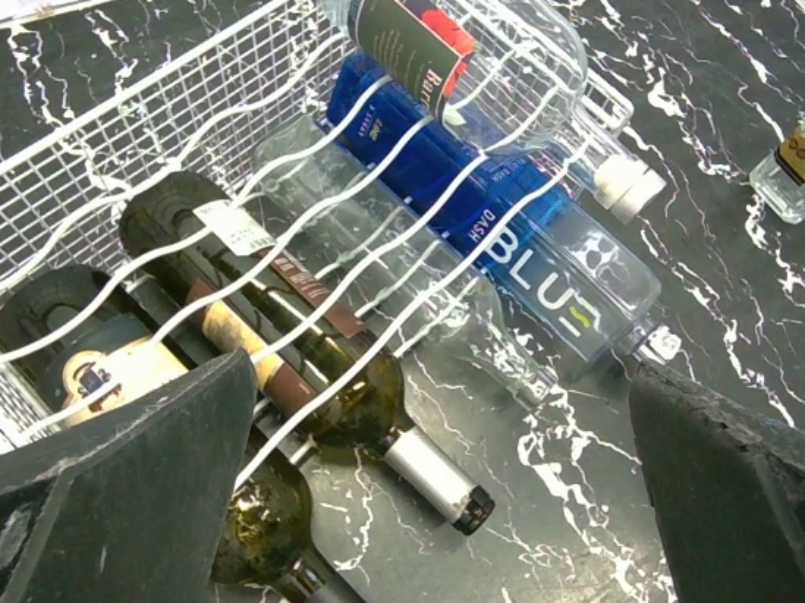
1. How far left/right must the TCP travel to sit in line with the dark wine bottle seen at 266,552? A rough figure will do. Don't use digits.
nine centimetres left
2. camera to the dark wine bottle seen at 266,552 distance pls
A rough figure will do. Don't use digits.
thirty-three centimetres
